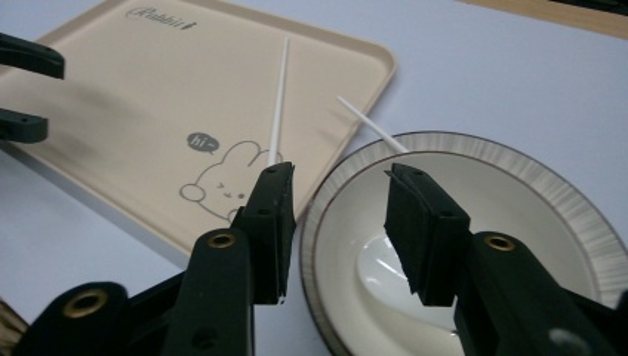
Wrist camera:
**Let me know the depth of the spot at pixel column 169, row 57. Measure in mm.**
346 millimetres

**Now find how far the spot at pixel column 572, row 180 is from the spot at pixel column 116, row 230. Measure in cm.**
35 centimetres

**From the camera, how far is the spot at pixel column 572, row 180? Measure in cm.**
24 centimetres

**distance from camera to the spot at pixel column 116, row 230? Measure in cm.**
24 centimetres

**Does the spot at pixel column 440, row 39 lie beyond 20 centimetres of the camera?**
yes

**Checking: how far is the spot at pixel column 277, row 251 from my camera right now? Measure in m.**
0.08 metres

